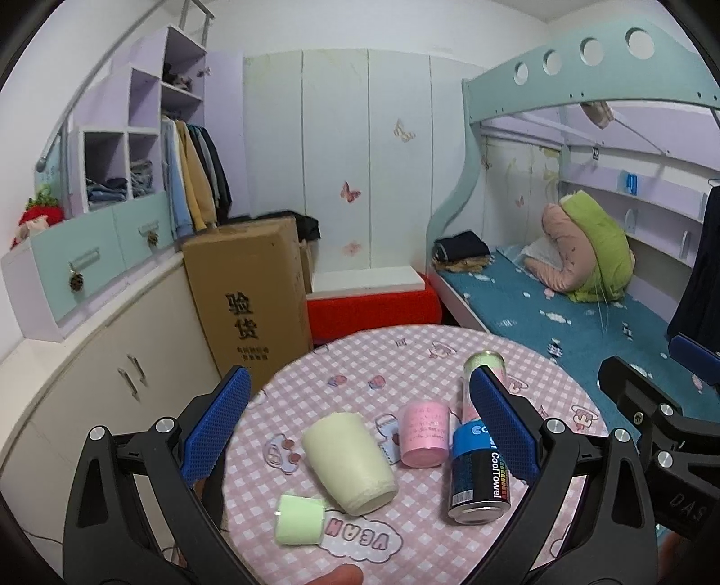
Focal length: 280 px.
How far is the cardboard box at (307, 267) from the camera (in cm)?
151.8
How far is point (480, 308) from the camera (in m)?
1.178
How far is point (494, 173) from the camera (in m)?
1.600
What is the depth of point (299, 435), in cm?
33.7
